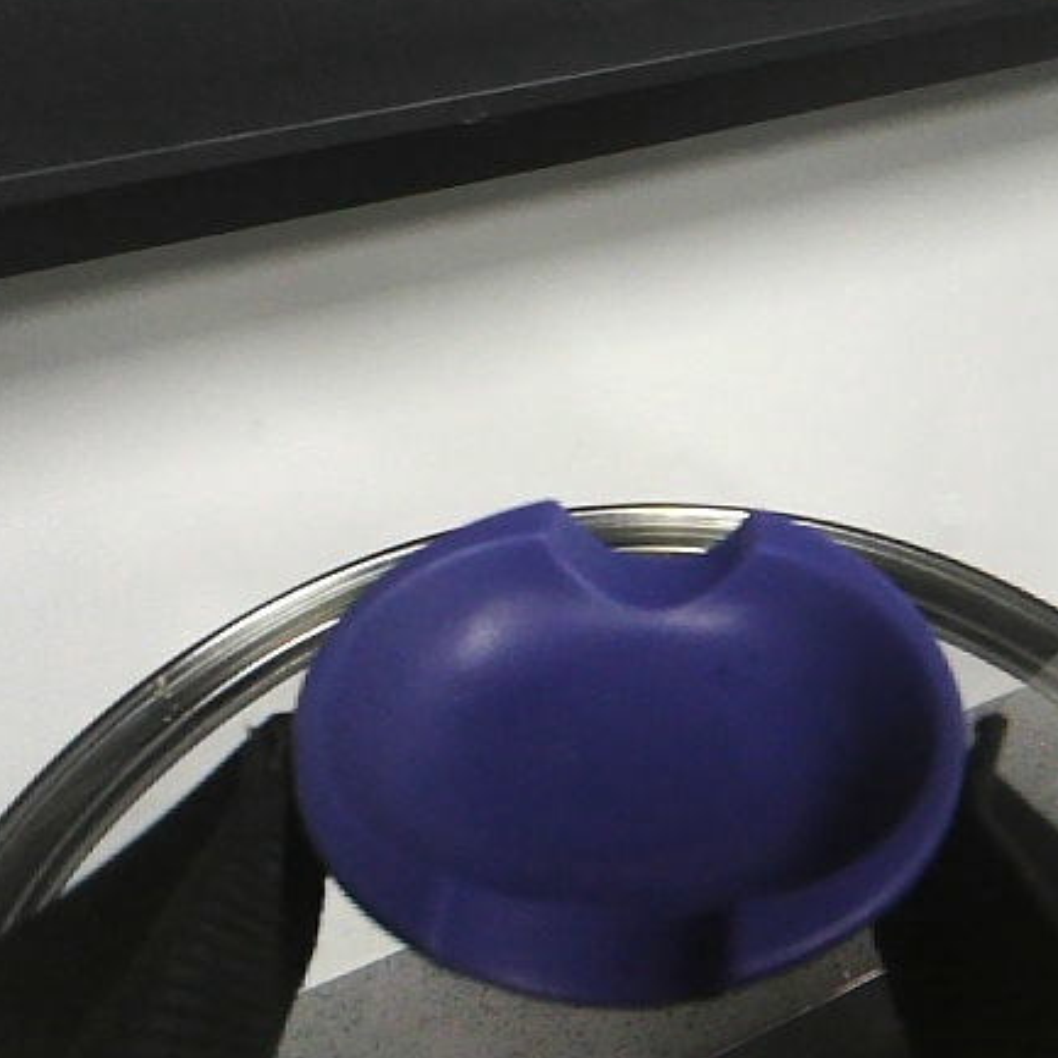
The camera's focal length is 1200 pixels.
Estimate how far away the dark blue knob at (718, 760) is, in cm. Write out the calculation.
Real span ≈ 5.4 cm
Edge pixels: (295, 741), (962, 771)
Apparent span = √((962 − 295)² + (771 − 741)²) = 668 px
Depth = focal length × real span / apparent span = 1200 × 5.4 / 668 = 9.7 cm
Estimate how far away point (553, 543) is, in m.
0.12
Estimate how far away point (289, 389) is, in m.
0.36
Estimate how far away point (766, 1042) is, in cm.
42.4
